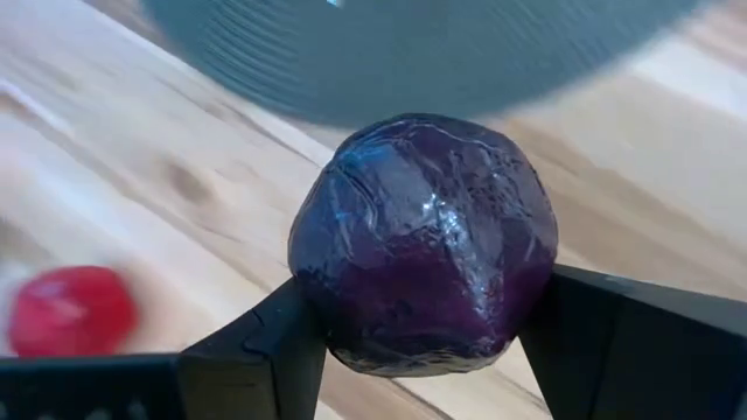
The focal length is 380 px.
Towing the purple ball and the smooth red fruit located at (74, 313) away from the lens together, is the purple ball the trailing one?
yes
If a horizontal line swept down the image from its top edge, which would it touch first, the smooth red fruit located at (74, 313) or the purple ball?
the purple ball
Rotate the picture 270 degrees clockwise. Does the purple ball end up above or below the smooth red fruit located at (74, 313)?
above
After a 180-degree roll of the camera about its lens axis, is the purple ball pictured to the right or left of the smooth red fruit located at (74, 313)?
left
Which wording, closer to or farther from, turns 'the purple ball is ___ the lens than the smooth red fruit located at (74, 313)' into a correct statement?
closer to
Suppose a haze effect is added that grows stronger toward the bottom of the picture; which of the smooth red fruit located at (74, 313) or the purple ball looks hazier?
the smooth red fruit
